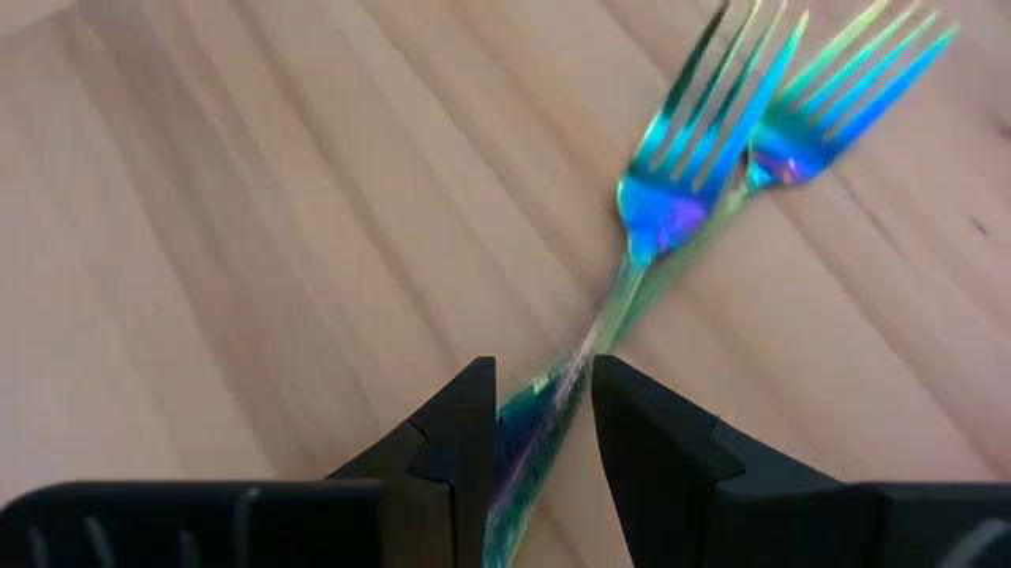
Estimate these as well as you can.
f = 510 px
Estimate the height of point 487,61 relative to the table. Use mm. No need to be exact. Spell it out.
Zero millimetres
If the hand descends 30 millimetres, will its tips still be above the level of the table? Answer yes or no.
No
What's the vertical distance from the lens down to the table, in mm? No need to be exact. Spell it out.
One hundred thirty millimetres
